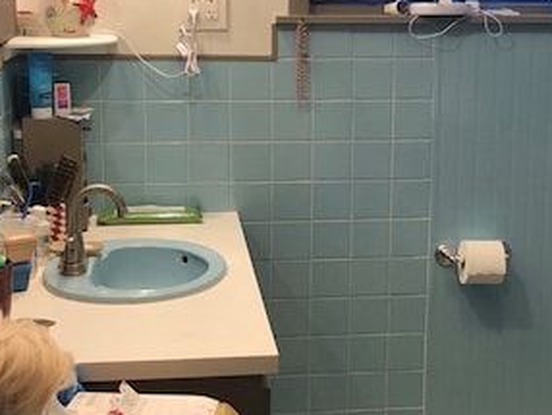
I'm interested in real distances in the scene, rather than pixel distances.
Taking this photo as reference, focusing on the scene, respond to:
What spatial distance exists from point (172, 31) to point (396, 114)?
25.3 inches

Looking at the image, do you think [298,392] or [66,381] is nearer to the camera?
[66,381]

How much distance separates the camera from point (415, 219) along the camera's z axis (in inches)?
119

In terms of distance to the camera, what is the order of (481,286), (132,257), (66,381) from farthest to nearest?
(481,286)
(132,257)
(66,381)

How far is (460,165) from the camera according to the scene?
118 inches

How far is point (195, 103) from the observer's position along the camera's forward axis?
2914 mm

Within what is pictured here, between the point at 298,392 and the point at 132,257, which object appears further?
the point at 298,392

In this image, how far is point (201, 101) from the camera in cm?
291

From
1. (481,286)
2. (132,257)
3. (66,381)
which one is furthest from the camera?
(481,286)

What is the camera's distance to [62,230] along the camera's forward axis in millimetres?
2559

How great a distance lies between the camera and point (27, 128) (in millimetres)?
2717

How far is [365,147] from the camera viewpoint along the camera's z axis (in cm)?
297

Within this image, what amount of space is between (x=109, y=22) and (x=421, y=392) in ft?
4.47

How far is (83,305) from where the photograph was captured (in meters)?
2.18

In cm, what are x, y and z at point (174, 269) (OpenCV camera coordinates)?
(-24, 15, 259)

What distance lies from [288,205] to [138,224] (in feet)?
1.43

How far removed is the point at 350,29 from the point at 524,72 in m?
0.50

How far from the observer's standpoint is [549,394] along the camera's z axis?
316 cm

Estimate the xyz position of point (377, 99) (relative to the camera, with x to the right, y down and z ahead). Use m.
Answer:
(0.28, -0.29, 2.94)

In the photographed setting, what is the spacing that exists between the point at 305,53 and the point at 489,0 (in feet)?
1.80

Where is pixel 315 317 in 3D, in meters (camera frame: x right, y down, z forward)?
(0.11, 0.31, 3.07)

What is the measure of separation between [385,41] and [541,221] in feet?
2.24

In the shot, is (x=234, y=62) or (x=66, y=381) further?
(x=234, y=62)
